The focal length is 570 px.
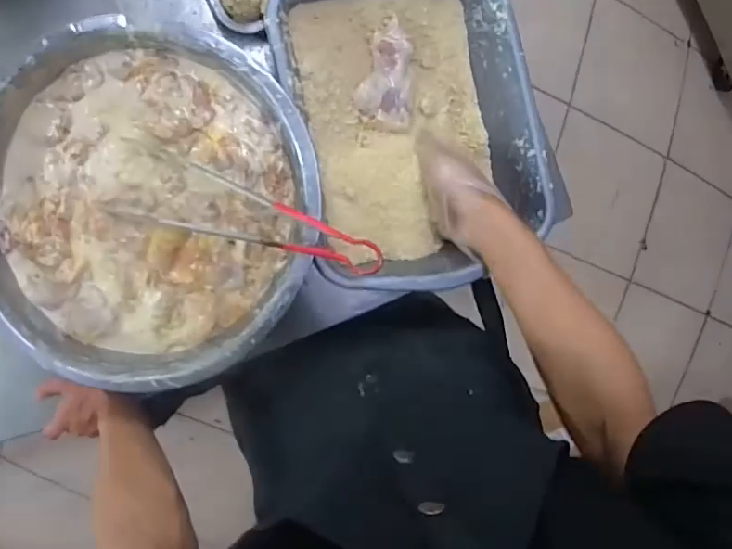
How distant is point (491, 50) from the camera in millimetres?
600

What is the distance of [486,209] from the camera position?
54.4 centimetres

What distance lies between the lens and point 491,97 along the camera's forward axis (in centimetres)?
63.2

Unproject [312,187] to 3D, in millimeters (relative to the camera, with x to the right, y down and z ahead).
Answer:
(-51, -83, 541)

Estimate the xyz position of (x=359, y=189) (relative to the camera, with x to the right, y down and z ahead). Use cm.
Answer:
(-0.7, -9.0, 60.4)

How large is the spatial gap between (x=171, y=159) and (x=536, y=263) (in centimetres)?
37.8

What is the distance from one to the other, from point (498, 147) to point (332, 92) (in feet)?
0.67

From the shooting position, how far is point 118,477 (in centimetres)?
44.0

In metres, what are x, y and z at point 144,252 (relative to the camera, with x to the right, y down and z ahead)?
(-0.229, -0.020, 0.563)

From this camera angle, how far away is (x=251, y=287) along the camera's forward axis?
587 mm

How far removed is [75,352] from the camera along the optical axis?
1.793ft

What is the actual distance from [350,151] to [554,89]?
4.013 feet

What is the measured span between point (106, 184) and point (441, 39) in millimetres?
421

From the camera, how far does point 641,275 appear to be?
1748 mm

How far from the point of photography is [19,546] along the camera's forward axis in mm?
1600

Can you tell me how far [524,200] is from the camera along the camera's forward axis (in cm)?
62.1
